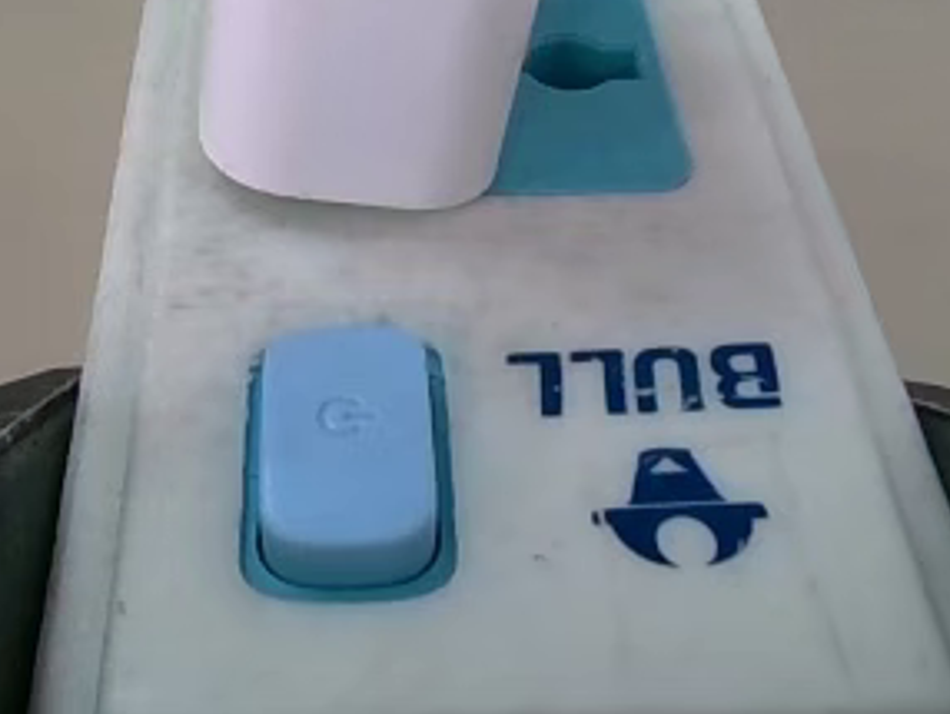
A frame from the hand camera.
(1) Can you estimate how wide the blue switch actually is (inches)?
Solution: 0.5 in
